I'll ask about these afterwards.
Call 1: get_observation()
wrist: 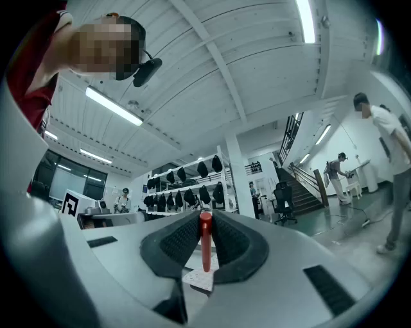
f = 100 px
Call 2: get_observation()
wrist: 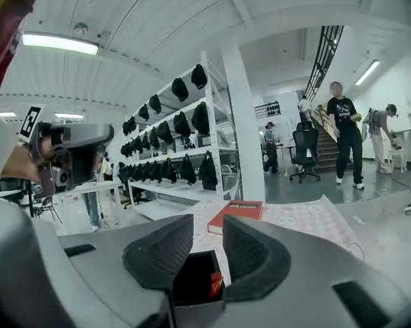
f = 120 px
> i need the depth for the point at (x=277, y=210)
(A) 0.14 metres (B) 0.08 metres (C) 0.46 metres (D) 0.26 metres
(C)
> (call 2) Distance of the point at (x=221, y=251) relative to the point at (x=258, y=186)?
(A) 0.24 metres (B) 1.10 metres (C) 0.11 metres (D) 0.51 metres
(B)
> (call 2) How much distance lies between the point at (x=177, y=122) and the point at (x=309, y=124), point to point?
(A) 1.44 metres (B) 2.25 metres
(B)
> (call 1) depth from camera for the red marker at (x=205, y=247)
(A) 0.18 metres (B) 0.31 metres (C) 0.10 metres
(C)
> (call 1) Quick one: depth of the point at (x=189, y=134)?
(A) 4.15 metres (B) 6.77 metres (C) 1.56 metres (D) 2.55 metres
(D)
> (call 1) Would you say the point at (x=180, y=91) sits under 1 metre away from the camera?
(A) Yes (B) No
(B)
